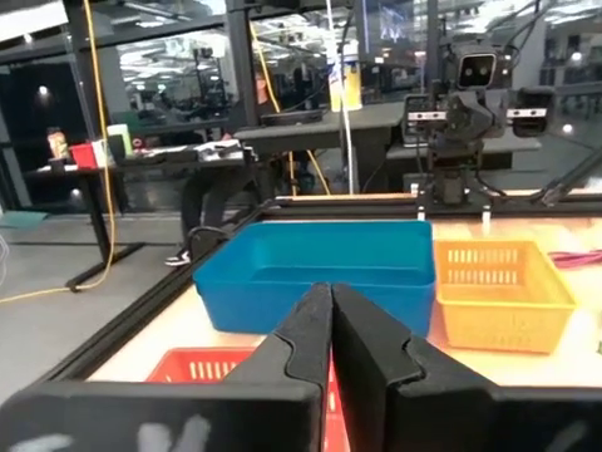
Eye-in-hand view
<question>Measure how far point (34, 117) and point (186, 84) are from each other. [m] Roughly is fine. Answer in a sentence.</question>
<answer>From point (34, 117) to point (186, 84) it is 1.47 m.</answer>
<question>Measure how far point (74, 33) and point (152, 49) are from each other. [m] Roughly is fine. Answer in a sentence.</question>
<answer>From point (74, 33) to point (152, 49) it is 0.65 m.</answer>
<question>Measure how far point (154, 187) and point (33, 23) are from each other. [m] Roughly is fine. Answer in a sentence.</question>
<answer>From point (154, 187) to point (33, 23) it is 1.67 m.</answer>
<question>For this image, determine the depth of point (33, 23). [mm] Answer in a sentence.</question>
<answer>From the viewpoint of this photo, point (33, 23) is 3377 mm away.</answer>
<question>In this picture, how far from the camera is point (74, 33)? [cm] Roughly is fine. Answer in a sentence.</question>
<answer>The camera sees point (74, 33) at a depth of 336 cm.</answer>
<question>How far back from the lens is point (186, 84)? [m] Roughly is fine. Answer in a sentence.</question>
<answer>Point (186, 84) sits 3.45 m from the camera.</answer>
